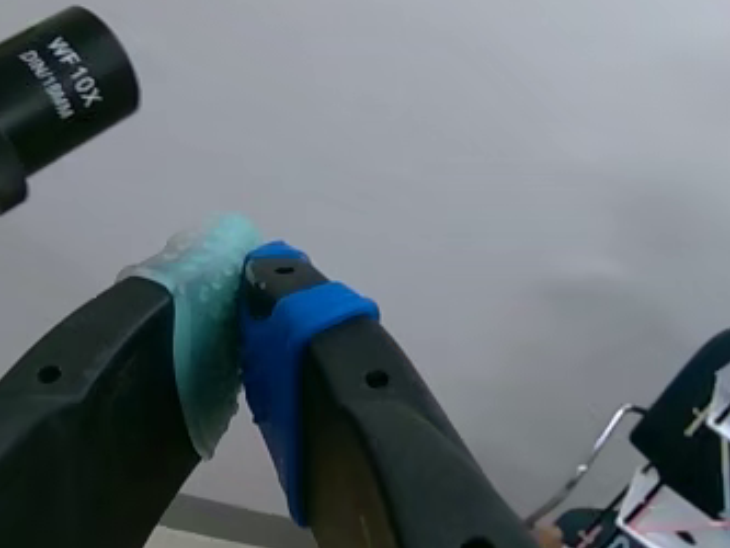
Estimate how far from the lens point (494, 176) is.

1.144 m

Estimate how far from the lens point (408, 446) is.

0.077 m

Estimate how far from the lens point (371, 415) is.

0.082 m

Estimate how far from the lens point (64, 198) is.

1.110 m

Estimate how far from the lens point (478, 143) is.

1.114 m

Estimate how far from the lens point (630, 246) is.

1.220 m

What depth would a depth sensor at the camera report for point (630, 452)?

1.353 m

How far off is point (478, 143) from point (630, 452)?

0.570 m

